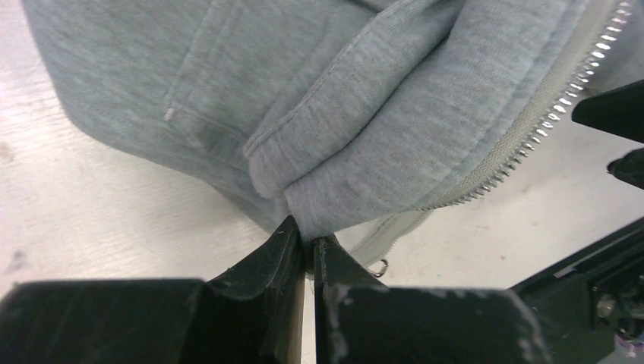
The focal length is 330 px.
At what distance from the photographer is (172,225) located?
0.207 m

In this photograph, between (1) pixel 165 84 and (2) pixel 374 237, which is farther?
(2) pixel 374 237

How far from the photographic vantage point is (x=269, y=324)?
0.060 metres

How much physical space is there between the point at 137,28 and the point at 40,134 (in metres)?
0.082

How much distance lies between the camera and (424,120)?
0.103 metres

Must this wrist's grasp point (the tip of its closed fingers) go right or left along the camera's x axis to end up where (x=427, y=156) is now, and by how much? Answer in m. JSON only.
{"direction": "right", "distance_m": 0.039}

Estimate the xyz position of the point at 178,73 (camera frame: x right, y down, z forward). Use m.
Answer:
(-0.073, -0.058, 0.167)

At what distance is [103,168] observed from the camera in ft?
0.618

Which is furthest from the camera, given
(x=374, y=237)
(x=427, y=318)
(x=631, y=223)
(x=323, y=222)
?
(x=631, y=223)

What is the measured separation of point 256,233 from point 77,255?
0.106 metres

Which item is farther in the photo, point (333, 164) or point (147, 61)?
point (147, 61)

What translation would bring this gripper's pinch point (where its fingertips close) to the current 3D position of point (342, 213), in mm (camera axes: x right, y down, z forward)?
(13, -7, -28)

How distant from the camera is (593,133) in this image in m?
0.336

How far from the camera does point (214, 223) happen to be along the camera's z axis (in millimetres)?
217

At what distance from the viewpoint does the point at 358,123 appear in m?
0.122

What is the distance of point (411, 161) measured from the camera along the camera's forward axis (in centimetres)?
10.5

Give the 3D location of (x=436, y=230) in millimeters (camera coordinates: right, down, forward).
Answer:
(101, 39, 285)

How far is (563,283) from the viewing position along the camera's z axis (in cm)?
36.5

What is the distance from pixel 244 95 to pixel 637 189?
18.23 inches

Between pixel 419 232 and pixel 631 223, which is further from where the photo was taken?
pixel 631 223

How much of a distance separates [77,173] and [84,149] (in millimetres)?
14

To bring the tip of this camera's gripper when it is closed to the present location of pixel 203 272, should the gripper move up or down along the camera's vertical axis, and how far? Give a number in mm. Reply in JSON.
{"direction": "down", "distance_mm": 41}

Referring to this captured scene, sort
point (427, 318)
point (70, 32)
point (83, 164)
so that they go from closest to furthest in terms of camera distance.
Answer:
point (427, 318), point (70, 32), point (83, 164)

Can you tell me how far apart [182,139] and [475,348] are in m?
0.181

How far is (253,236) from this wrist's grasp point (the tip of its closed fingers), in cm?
9.0

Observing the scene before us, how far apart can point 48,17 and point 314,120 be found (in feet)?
0.437

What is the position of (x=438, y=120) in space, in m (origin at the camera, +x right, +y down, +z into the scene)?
(0.036, -0.020, 0.100)
